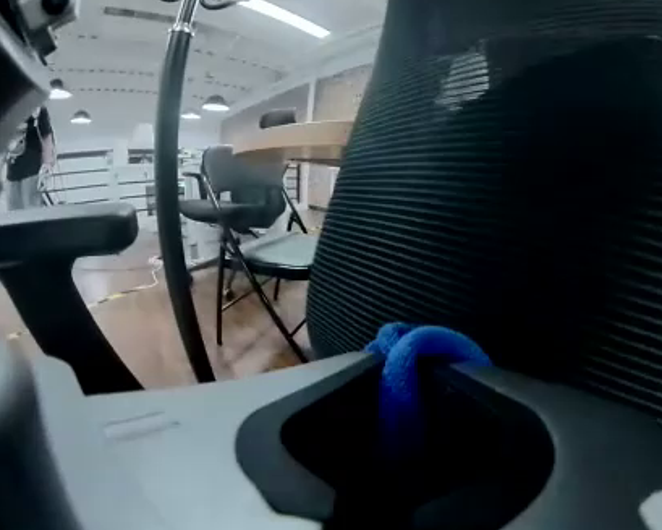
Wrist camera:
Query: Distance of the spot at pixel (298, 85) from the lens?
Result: 13.3 ft
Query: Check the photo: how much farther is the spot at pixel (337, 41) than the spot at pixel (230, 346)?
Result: 5.3 ft
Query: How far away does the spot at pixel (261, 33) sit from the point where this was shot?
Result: 9.1 ft
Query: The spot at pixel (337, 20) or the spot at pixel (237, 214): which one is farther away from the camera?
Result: the spot at pixel (337, 20)
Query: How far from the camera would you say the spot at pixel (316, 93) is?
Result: 12.6 ft
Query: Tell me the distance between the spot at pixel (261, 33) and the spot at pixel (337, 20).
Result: 3.8 ft
